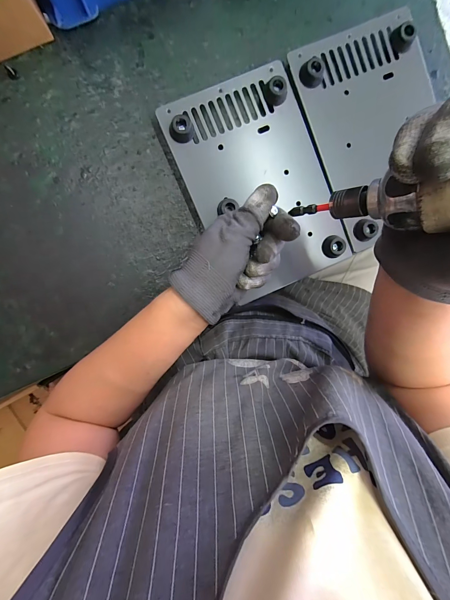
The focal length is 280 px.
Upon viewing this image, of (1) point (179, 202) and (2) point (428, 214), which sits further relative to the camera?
(1) point (179, 202)

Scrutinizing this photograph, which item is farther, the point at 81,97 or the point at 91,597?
the point at 81,97

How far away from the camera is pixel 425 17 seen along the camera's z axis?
1.050ft

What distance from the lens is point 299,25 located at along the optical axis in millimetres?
307

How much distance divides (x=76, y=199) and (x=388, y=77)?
0.376m

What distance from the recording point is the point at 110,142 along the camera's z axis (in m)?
0.305

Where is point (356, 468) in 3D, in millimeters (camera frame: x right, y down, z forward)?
(85, 109, 178)

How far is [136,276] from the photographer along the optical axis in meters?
0.320

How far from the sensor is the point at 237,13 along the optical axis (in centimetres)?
30.4

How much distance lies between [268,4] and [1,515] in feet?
1.703

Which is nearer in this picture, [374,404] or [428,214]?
[428,214]

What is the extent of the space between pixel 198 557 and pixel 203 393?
11.0 centimetres

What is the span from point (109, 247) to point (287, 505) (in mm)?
291

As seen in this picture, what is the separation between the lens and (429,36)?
12.74 inches

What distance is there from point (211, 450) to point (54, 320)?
9.33 inches

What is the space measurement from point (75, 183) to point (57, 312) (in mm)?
147

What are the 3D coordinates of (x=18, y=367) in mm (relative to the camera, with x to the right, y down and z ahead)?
(-238, 78, 317)

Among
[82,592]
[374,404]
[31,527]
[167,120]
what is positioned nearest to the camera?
[82,592]

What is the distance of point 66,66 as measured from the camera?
0.295 m

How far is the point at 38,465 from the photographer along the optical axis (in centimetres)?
20.9

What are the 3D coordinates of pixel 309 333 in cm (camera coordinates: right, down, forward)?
(11.3, 4.5, 36.9)

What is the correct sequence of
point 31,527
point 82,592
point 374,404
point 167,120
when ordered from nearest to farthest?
1. point 82,592
2. point 31,527
3. point 374,404
4. point 167,120

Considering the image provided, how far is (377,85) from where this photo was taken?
1.022 ft
